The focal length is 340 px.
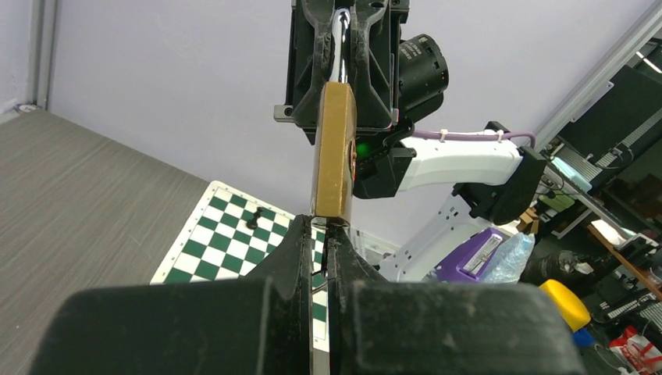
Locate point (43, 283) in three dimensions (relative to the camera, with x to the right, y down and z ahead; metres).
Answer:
(-0.394, 0.130, 0.457)

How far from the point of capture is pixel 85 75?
71.2 cm

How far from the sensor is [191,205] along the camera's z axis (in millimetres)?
708

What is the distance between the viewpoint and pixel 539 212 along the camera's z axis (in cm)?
412.1

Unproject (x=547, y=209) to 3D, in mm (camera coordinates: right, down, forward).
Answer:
(2689, 265, 4156)

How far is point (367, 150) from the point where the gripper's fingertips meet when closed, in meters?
0.190

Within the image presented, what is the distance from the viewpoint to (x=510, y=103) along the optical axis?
74.7cm

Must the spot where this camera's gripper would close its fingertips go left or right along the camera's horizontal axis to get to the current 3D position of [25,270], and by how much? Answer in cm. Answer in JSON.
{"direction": "left", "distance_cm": 41.7}

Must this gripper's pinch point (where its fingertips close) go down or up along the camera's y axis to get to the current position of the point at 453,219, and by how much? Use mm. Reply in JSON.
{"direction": "down", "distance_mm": 29}

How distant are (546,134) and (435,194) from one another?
284mm

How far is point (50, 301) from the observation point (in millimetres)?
445

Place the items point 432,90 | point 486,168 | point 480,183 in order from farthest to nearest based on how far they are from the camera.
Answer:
point 480,183, point 486,168, point 432,90

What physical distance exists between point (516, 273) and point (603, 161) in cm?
36.6

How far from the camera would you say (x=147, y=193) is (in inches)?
26.51

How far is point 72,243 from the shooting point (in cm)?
52.0

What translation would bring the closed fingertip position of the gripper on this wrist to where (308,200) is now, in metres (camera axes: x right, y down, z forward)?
(-0.055, 0.013, 0.737)

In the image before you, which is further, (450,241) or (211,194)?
(211,194)

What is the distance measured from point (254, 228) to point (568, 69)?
75.6 centimetres

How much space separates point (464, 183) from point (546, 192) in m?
0.643

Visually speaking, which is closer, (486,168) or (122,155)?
(486,168)

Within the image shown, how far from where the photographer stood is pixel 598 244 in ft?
10.609

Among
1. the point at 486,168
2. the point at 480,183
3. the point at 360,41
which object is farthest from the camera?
the point at 480,183

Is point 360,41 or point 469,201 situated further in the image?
point 469,201

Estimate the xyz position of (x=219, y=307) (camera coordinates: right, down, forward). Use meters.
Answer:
(-0.011, 0.012, 0.033)

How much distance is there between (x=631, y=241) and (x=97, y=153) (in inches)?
121.96

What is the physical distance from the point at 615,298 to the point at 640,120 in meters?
3.256

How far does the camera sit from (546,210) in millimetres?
4141
